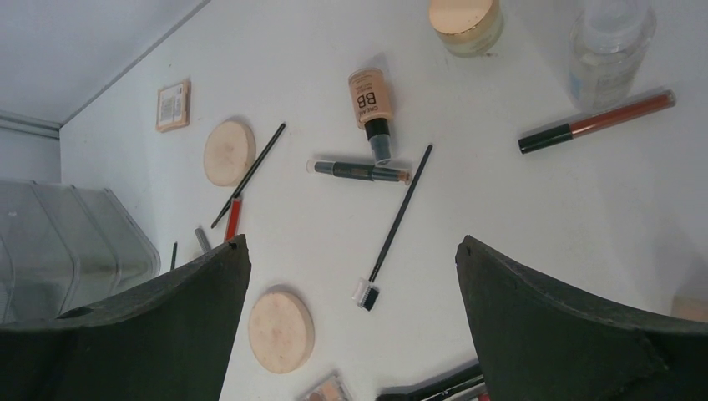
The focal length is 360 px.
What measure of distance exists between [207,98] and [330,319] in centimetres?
36.5

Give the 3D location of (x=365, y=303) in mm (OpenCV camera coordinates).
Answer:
(8, 103, 362)

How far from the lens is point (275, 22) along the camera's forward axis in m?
0.470

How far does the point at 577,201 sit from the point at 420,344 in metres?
0.183

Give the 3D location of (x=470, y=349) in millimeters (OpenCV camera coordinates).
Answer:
(98, 129, 310)

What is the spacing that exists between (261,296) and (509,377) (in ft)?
1.245

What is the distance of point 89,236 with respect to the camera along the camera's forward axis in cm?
52.3

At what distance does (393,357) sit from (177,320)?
29.5 centimetres

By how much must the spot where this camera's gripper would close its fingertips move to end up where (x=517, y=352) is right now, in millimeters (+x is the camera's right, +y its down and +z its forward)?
(44, 23, -55)

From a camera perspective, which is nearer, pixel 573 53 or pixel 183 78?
pixel 573 53

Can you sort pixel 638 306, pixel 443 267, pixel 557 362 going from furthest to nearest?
pixel 443 267, pixel 638 306, pixel 557 362

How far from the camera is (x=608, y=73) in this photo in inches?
8.47

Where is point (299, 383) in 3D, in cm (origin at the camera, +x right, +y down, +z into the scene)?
(-6.4, 20.2, 39.7)

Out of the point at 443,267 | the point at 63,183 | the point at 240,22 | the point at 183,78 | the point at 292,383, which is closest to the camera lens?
the point at 443,267

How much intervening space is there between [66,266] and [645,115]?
626mm

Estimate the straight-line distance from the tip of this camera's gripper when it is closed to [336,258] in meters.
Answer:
0.244

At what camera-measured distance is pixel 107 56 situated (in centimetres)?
64.5

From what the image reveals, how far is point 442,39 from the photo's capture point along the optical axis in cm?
31.8

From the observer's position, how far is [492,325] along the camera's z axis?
0.364ft

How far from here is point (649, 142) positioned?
26.2 centimetres

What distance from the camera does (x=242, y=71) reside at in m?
0.494

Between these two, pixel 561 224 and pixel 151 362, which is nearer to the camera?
pixel 151 362

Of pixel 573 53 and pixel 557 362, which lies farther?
pixel 573 53

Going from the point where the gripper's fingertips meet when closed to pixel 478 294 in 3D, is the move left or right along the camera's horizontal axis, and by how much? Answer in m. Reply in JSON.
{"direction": "right", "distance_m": 0.043}

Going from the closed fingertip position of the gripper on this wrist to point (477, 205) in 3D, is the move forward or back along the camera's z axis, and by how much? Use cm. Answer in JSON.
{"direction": "forward", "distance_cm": 16.9}

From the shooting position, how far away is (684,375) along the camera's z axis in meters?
0.050

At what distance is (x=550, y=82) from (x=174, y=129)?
517 millimetres
